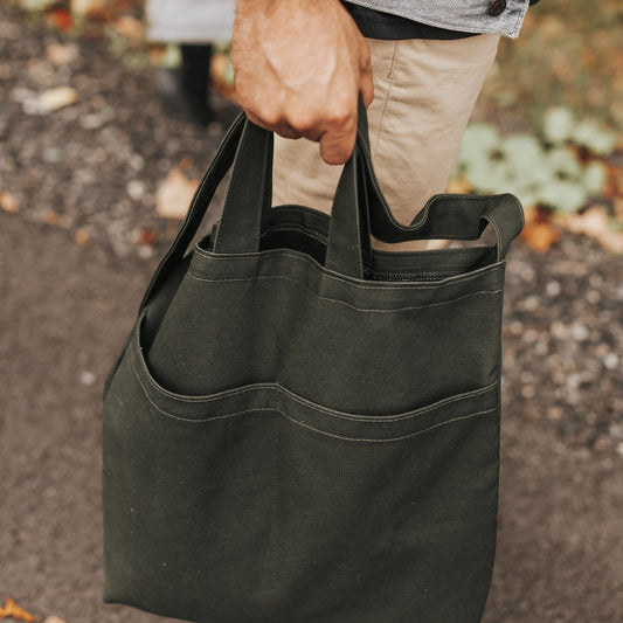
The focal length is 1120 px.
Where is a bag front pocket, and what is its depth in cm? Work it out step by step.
Position in the image: (297, 505)
Endpoints: (104, 491), (493, 519)
Span in the image = sqrt((493 - 104)^2 + (519 - 491)^2) = 390 px
Real span: about 35.1 cm
Distance = focal length * real span / span in the image = 1120 * 35.1 / 390 = 100.8 cm
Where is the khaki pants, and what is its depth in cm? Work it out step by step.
Position in the image: (399, 126)
Endpoints: (310, 206), (497, 37)
Span in the image = sqrt((497 - 310)^2 + (206 - 37)^2) = 252 px
Real span: about 23.8 cm
Distance = focal length * real span / span in the image = 1120 * 23.8 / 252 = 105.8 cm
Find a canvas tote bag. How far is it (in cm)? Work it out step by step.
Position in the image: (310, 409)
Endpoints: (247, 620), (362, 118)
Span in the image = sqrt((362 - 247)^2 + (620 - 118)^2) = 515 px
Real span: about 44.4 cm
Distance = focal length * real span / span in the image = 1120 * 44.4 / 515 = 96.6 cm
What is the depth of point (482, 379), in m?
0.957
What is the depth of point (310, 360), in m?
0.934
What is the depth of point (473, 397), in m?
0.959
